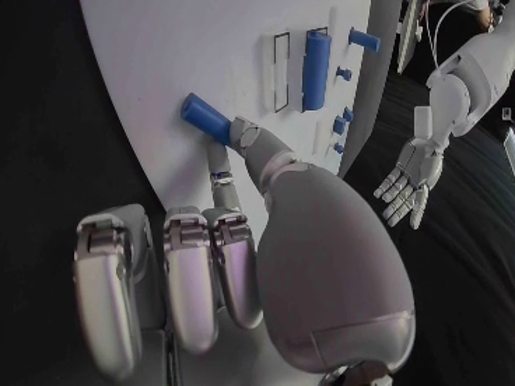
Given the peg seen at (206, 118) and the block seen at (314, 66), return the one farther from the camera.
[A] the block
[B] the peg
[A] the block
